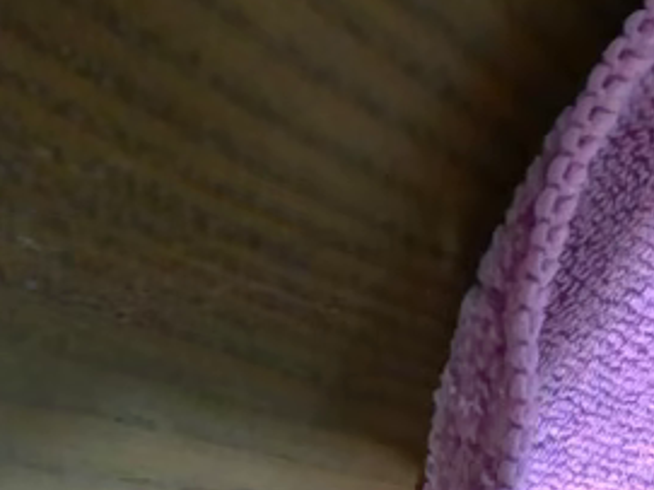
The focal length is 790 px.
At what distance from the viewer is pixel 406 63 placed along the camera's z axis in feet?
0.22

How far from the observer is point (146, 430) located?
8.0cm

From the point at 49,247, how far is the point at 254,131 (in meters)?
0.02

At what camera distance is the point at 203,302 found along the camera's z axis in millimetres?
74

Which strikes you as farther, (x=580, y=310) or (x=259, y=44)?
(x=580, y=310)

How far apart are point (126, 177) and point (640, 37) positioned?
0.157 ft

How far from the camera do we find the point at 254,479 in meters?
0.09

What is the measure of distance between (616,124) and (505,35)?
18 mm

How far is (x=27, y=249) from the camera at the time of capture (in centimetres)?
6.6

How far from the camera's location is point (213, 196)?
0.07 m

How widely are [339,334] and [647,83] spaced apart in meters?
0.04

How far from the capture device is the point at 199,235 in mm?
71

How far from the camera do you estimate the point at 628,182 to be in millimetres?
84

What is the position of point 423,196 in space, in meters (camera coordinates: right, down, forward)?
(0.010, -0.005, 0.077)

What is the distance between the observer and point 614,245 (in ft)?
0.29

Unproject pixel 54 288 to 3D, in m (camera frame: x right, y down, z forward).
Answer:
(-0.022, 0.004, 0.069)

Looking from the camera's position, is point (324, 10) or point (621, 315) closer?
point (324, 10)

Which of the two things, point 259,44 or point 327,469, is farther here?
point 327,469

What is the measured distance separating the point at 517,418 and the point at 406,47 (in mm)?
38

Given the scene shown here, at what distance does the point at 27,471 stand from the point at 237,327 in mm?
23

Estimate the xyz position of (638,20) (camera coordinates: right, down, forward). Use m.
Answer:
(0.030, -0.021, 0.072)
